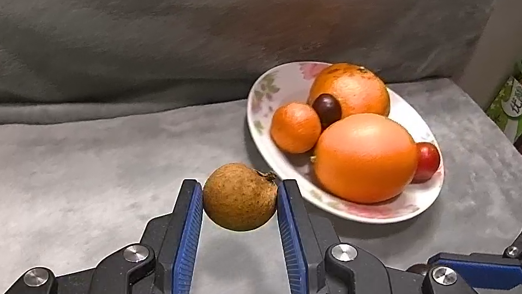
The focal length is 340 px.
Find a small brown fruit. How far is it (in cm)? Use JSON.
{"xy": [239, 194], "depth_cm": 12.1}
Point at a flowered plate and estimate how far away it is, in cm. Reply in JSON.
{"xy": [284, 83], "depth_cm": 29.8}
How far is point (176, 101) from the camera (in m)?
0.282
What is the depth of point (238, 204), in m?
0.121
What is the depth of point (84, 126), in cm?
23.8
